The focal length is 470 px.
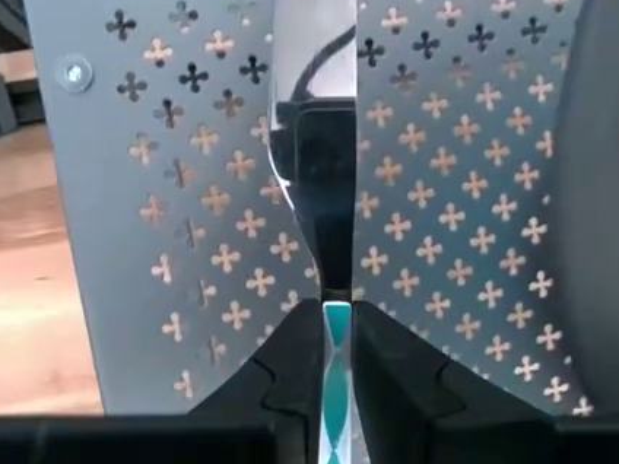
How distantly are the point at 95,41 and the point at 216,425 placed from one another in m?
0.114

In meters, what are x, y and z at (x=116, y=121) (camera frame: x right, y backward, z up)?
(-0.049, -0.119, 0.028)

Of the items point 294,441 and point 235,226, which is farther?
point 235,226

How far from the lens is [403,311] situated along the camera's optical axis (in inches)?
4.89

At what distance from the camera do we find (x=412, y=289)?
0.125 m

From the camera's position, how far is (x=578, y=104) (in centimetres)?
12.4

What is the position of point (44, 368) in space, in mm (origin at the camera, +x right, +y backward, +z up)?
(-150, -259, -77)

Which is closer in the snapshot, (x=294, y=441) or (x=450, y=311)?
(x=294, y=441)

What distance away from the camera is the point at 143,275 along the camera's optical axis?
4.75 inches

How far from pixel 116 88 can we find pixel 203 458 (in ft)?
0.355

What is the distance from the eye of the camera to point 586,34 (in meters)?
0.123

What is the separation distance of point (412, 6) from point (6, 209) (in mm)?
238

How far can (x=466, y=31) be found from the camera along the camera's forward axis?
0.406ft

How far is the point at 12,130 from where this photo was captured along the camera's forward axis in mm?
246

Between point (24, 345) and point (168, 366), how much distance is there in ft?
0.611

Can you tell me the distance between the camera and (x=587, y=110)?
124 millimetres
